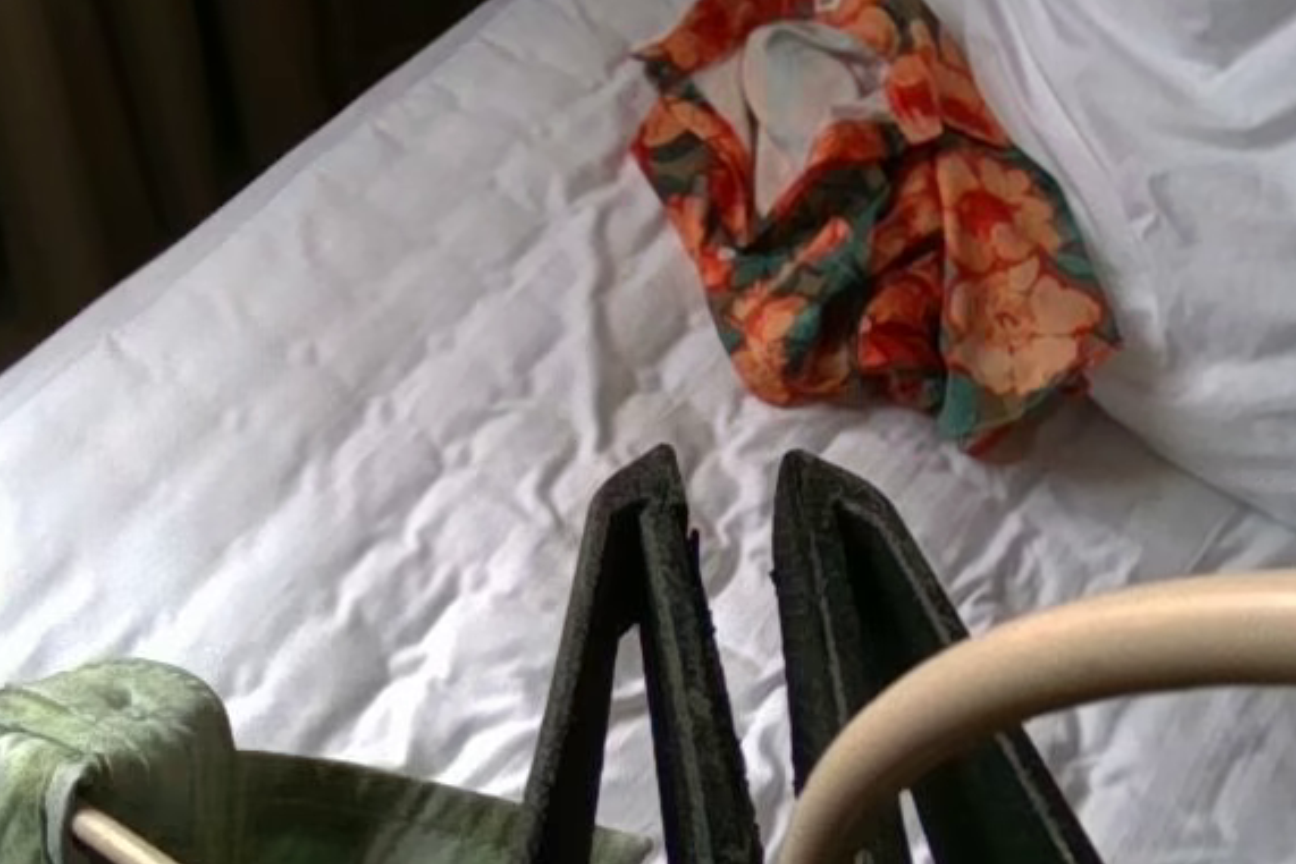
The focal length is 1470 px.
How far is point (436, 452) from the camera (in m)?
0.937
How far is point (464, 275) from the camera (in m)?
1.022
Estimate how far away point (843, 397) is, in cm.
98.7
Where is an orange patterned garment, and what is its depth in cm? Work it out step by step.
Pixel: (868, 218)
Edges: (707, 297), (994, 122)
Apparent size = √((994 - 707)² + (297 - 122)²) = 336 px
Physical size ≈ 22.3 cm
Depth = focal length · physical size / apparent size = 1470 · 22.3 / 336 = 97.6 cm
